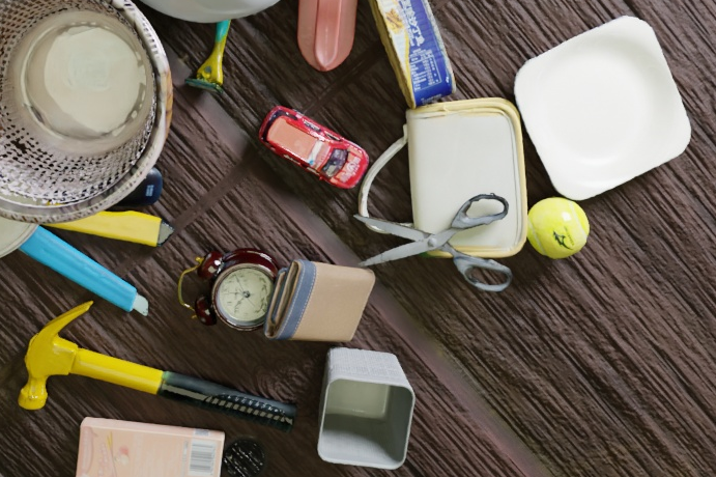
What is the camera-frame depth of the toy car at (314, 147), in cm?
100.1
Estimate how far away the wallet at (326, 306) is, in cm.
100.1
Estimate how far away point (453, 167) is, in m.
0.979
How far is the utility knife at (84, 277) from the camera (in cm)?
102.4
